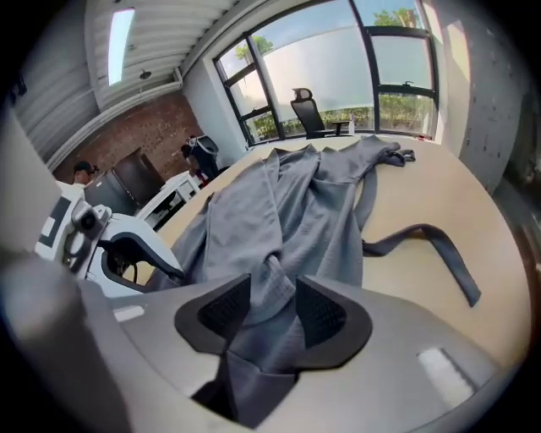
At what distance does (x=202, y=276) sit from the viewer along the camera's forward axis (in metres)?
0.191

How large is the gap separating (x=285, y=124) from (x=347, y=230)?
8.239 feet

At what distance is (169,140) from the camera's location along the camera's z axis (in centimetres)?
208.3

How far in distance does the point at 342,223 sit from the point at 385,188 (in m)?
0.165

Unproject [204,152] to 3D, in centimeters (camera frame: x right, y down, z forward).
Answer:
(-130.0, -112.6, 204.8)

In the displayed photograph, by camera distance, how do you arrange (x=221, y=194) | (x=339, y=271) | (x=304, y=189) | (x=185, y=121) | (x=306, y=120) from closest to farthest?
(x=339, y=271)
(x=304, y=189)
(x=221, y=194)
(x=306, y=120)
(x=185, y=121)

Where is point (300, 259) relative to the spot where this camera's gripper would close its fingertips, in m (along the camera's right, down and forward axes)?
(0.038, 0.003, 0.044)

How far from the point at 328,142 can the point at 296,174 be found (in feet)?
1.057

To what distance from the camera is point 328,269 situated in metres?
0.128

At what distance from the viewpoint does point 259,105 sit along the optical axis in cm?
194.7

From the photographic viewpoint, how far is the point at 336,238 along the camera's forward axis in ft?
0.483

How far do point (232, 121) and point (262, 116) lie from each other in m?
0.642

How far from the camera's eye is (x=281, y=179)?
32.5 centimetres

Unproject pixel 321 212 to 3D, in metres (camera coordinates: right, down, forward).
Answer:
(0.076, -0.001, 0.202)

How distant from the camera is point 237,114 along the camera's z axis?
7.256ft

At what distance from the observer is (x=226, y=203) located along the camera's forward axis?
321 mm

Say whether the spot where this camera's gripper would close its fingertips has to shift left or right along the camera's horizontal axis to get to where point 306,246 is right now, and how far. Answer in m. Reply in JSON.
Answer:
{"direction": "right", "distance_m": 0.047}

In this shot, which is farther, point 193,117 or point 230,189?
point 193,117

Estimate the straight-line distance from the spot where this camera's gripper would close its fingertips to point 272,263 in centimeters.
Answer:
4.0

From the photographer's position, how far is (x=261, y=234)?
0.207 metres

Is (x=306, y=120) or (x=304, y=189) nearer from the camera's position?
(x=304, y=189)

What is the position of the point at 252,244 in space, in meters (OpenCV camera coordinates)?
(-0.036, 0.050, 0.197)

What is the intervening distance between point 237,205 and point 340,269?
0.252 meters

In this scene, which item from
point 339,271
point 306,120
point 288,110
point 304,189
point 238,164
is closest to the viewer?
point 339,271

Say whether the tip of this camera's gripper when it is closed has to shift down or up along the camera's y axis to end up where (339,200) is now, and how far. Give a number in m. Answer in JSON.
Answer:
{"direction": "up", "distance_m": 0.074}

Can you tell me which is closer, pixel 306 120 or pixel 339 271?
pixel 339 271

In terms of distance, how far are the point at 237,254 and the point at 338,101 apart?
228.9 cm
